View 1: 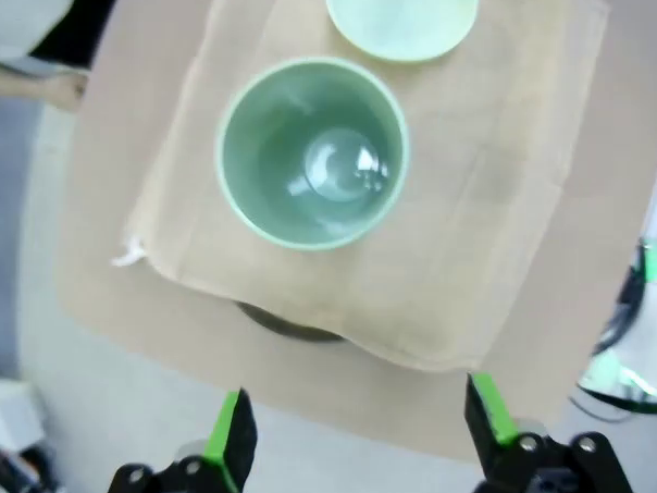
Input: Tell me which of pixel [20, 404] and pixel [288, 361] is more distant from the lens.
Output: pixel [20, 404]
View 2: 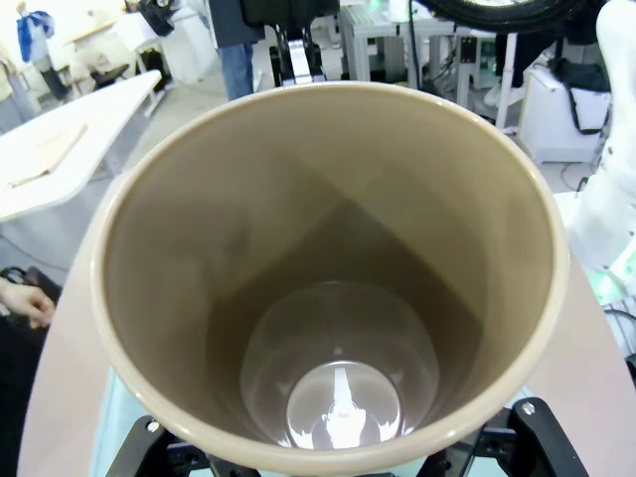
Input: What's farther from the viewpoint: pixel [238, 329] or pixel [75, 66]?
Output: pixel [75, 66]
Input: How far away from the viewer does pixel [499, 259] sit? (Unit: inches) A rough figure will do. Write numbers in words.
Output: four inches
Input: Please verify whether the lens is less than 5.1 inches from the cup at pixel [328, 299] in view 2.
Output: no
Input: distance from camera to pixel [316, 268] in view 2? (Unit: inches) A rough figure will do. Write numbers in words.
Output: six inches
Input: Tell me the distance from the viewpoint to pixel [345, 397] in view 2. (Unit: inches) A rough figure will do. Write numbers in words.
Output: six inches
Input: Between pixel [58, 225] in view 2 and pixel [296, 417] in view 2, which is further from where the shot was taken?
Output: pixel [58, 225] in view 2
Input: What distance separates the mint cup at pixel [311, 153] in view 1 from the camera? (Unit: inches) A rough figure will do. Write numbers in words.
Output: thirteen inches
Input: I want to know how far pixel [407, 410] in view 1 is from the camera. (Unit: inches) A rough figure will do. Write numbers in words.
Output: fourteen inches
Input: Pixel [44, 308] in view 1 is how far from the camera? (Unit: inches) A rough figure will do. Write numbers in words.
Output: fifty-eight inches
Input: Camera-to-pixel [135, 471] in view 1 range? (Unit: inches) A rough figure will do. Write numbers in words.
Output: three inches
